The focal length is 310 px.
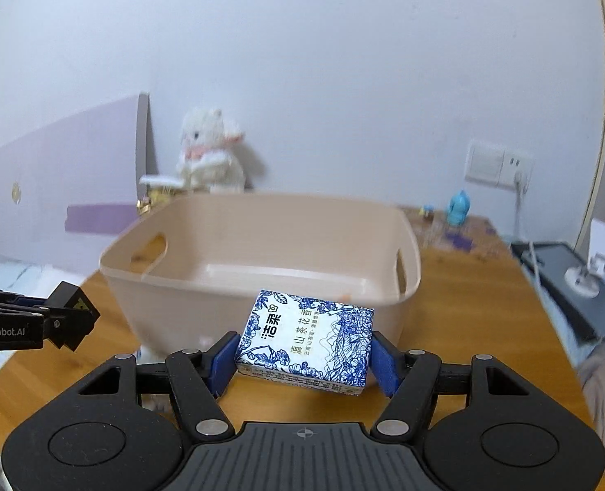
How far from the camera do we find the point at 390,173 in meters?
0.658

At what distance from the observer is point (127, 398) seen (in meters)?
0.060

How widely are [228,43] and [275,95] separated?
0.177 meters

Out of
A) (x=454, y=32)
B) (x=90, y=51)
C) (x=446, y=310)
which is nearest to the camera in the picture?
(x=446, y=310)

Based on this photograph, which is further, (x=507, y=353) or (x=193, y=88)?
(x=193, y=88)

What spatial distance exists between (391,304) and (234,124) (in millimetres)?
538

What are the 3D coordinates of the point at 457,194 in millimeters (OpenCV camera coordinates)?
(356, -123, 639)

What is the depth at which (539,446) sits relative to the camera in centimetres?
3.7

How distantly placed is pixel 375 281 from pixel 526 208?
20.67 inches

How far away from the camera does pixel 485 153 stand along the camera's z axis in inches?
22.77

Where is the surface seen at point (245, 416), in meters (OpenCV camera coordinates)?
(-0.051, 0.149, 0.235)

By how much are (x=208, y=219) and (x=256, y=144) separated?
34.5cm

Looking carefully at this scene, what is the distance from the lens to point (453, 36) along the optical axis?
1.566 feet

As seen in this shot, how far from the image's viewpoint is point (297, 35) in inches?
21.65

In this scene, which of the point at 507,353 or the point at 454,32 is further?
the point at 454,32

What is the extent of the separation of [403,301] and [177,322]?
18.0 cm

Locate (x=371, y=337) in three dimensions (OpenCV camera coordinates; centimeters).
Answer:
(3.0, 3.9, 12.5)

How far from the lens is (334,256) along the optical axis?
0.403 metres

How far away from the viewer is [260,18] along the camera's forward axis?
1.769 ft

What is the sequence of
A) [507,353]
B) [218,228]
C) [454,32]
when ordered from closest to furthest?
[507,353] < [218,228] < [454,32]

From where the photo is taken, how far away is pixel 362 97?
592 mm

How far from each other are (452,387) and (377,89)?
63.3 cm

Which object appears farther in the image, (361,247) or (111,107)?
(111,107)
